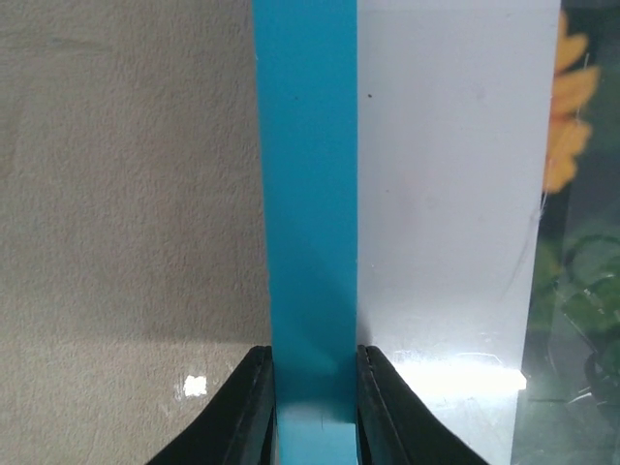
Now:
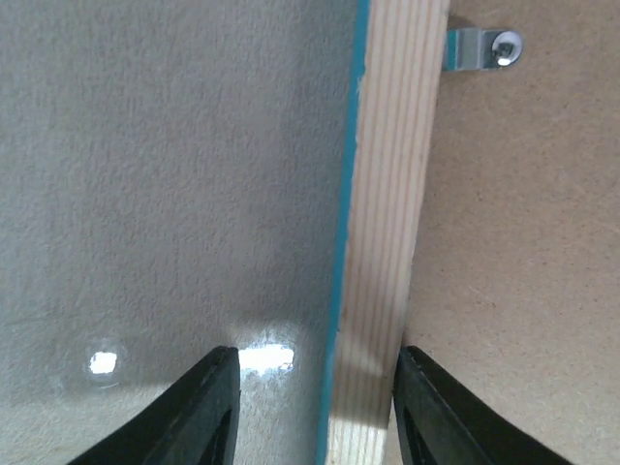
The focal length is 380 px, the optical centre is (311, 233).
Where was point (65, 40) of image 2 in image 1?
[133, 345]
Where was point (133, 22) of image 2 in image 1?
[177, 327]
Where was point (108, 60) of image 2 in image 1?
[163, 352]
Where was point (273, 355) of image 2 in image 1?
out of view
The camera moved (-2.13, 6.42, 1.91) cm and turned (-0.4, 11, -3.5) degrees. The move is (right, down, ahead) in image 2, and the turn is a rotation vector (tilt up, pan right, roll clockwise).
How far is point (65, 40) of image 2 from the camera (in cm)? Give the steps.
Same point in image 1: (133, 345)
Lens distortion: small
With the camera's turn undone = (133, 345) rotated by (0.4, -11, 3.5) degrees = (27, 341)
Disparity in y = 341 − 40 = 301 px
Pixels from centre = 341 − 233 = 108 px
Depth = (focal length × move down − pixels from centre × move ahead) ÷ disparity = (380 × 6.42 − 108 × 1.91) ÷ 301 = (2439.6 − 206.28) ÷ 301 = 2233.32 ÷ 301 = 7.4 cm
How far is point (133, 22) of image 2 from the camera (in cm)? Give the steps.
Same point in image 1: (177, 327)
Lens distortion: small
With the camera's turn undone = (177, 327) rotated by (0.4, -11, 3.5) degrees = (82, 321)
Disparity in y = 321 − 22 = 299 px
Pixels from centre = 321 − 233 = 88 px
Depth = (focal length × move down − pixels from centre × move ahead) ÷ disparity = (380 × 6.42 − 88 × 1.91) ÷ 299 = (2439.6 − 168.08) ÷ 299 = 2271.52 ÷ 299 = 7.6 cm
